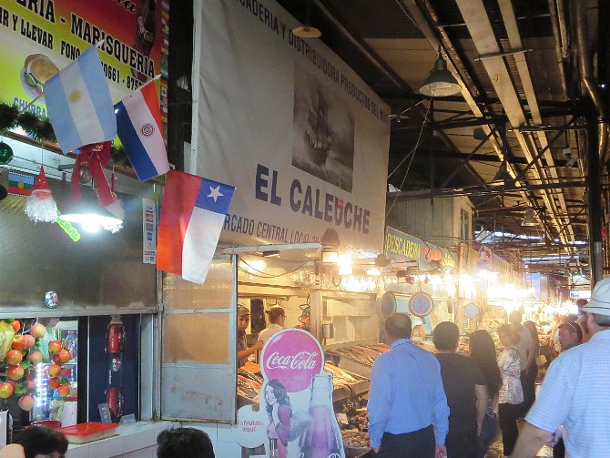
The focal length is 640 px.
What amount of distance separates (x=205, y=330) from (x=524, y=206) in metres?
15.3

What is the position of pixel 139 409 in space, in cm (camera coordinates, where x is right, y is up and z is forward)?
(-180, -196, 690)

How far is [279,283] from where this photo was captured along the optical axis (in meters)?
9.49

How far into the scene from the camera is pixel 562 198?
15473 millimetres

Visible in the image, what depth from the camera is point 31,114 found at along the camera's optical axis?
514cm

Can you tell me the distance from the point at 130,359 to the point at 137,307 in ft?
2.06

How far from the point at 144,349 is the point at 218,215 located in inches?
83.9

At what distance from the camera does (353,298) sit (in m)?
12.2

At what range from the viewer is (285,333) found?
5.32m

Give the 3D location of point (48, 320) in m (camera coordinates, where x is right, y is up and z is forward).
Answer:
(-2.37, -0.85, 5.95)

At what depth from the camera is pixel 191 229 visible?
221 inches

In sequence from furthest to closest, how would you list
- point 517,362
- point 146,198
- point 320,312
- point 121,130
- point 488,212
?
1. point 488,212
2. point 320,312
3. point 517,362
4. point 146,198
5. point 121,130

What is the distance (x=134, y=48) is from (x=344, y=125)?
343 cm

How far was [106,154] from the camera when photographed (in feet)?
17.0

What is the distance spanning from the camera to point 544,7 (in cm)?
753

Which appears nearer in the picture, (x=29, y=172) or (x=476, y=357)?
(x=29, y=172)

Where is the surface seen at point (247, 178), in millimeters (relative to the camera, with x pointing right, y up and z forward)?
(-601, 525, 6774)

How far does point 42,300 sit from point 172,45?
340 centimetres

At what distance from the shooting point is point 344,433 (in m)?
6.68

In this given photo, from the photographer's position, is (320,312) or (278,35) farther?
(320,312)

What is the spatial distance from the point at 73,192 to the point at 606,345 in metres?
3.80

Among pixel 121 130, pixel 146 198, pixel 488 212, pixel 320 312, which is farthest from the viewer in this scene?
pixel 488 212

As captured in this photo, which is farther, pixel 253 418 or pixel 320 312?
pixel 320 312
